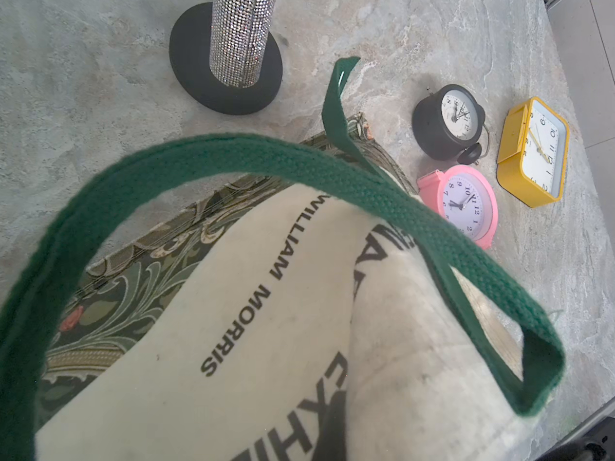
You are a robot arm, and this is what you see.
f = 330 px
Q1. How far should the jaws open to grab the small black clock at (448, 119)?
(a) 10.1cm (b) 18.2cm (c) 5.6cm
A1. (a)

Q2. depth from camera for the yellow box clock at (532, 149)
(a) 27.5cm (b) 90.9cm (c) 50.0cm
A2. (c)

